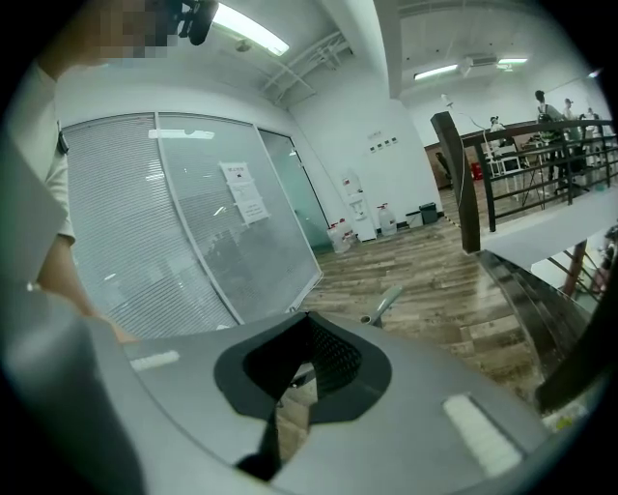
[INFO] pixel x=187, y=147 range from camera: 96.1 cm.
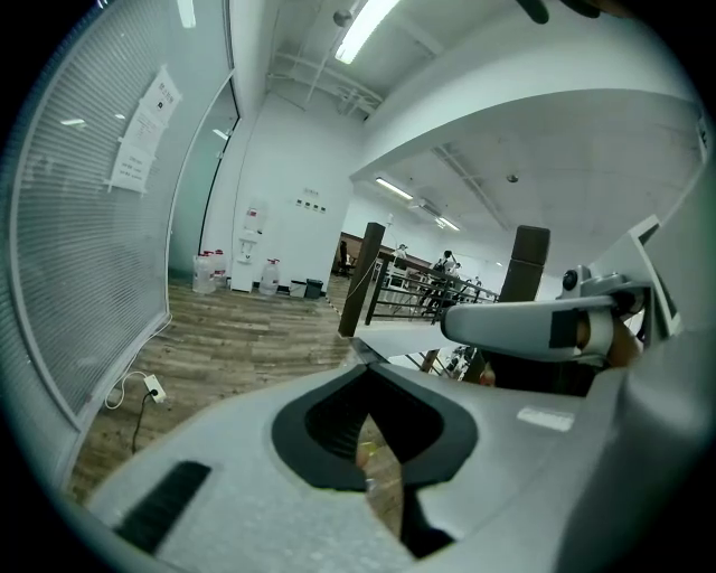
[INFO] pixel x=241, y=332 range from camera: 135.3 cm.
